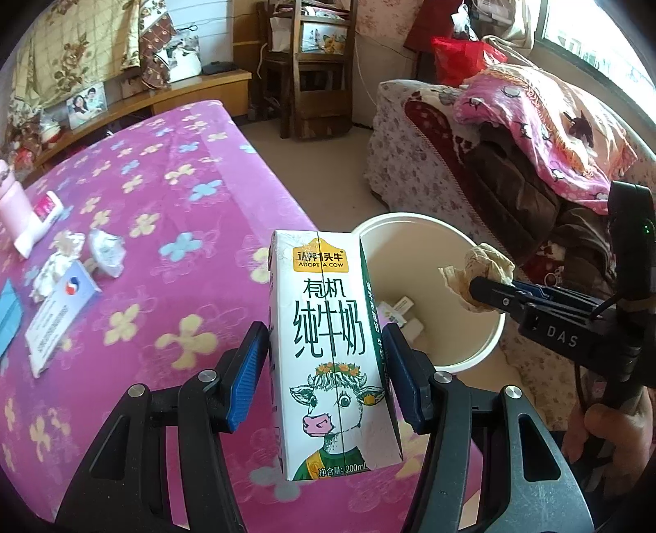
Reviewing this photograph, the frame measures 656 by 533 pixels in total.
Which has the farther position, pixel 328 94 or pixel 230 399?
pixel 328 94

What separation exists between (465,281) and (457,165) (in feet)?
1.624

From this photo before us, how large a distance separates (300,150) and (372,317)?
126.9 cm

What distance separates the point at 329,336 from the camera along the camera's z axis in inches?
3.91

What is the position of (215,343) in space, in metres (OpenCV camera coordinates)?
(-0.079, 0.054, 0.164)

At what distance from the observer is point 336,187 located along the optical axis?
1.023 m

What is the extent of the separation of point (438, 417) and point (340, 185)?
1046mm

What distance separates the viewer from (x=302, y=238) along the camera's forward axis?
0.407 ft

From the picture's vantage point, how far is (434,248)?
1.388 feet

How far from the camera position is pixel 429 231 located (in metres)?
0.404

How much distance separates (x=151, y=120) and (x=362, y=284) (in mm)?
683

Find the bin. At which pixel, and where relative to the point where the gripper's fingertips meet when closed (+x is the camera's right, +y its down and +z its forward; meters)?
[488,349], offset (0.211, 0.069, 0.134)

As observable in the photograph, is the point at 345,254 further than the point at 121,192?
No

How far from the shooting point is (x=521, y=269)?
0.445 m

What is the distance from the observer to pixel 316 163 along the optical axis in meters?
1.129

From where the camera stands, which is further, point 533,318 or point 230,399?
point 533,318

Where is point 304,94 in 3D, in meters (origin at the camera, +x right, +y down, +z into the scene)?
(-0.101, -0.874, 1.049)

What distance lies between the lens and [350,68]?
1073 mm
